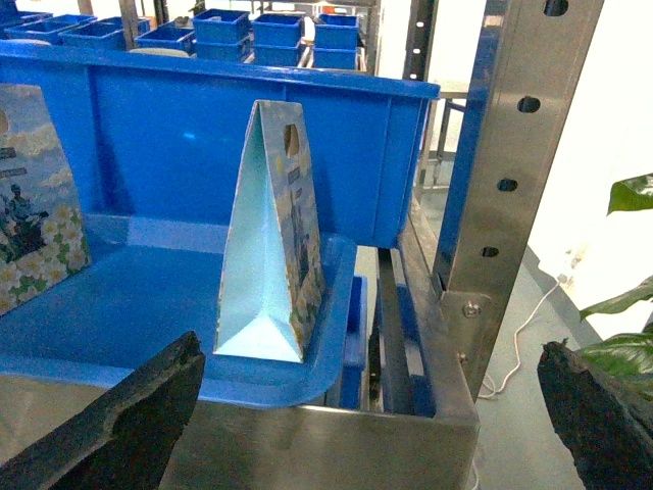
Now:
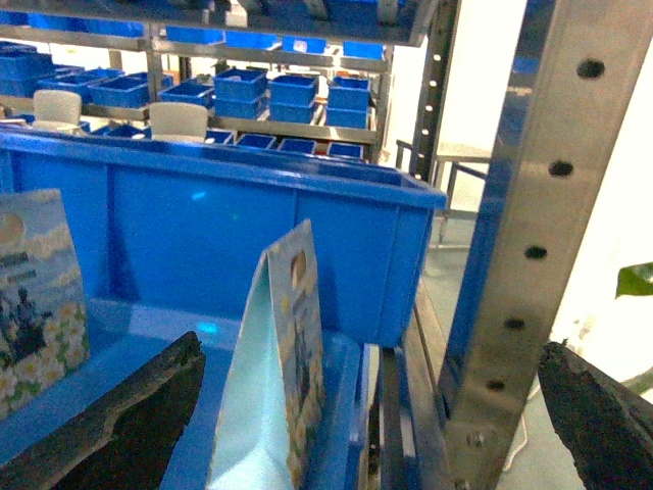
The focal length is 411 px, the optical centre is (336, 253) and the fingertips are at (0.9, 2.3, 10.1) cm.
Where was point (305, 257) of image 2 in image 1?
[297, 134]
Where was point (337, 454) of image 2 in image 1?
[337, 325]
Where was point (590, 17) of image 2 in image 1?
out of view
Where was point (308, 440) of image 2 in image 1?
[310, 315]
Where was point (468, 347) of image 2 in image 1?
[460, 224]
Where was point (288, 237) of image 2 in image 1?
[279, 103]
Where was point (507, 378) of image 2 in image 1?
[500, 243]
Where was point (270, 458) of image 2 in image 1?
[274, 321]
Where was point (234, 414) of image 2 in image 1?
[236, 279]
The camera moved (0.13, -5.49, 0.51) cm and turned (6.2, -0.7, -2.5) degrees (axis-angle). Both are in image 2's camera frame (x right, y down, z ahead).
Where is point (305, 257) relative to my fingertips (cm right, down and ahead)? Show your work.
Match in image 1: (297, 134)
Lens distortion: small
With the camera's turn undone = (297, 134) rotated by (-6.2, 0.7, 2.5) degrees = (307, 180)
Shift in y = 180 - 257 = -77 px
Pixels from centre = 180 - 253 = -73 px
Depth = (focal length * move down - pixels from centre * move ahead) / shift = (411 * (-5.49) - (-73) * 0.51) / (-77) = (-2256.39 - (-37.23)) / (-77) = -2219.16 / (-77) = 28.8 cm
Right of the camera = (x - centre x) * depth / focal length = (305 - 336) * 28.8 / 411 = -2.2 cm
Down from the camera = (y - centre y) * depth / focal length = (257 - 253) * 28.8 / 411 = 0.3 cm
Offset = (right, down, depth) - fingertips = (-2.2, 0.3, 28.8) - (0.9, 2.3, 10.1) = (-3.1, -2.0, 18.7) cm
Between the fingers? no
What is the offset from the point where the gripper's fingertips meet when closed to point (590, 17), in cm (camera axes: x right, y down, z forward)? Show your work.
Match in image 1: out of view, so can't triangulate
Depth by eye: about 19.1 cm
Right of the camera = (x - centre x) * depth / focal length = (590 - 336) * 19.1 / 411 = 11.8 cm
Down from the camera = (y - centre y) * depth / focal length = (17 - 253) * 19.1 / 411 = -11.0 cm
Offset = (right, down, depth) - fingertips = (11.8, -11.0, 19.1) - (0.9, 2.3, 10.1) = (10.9, -13.3, 9.0) cm
Between the fingers? no
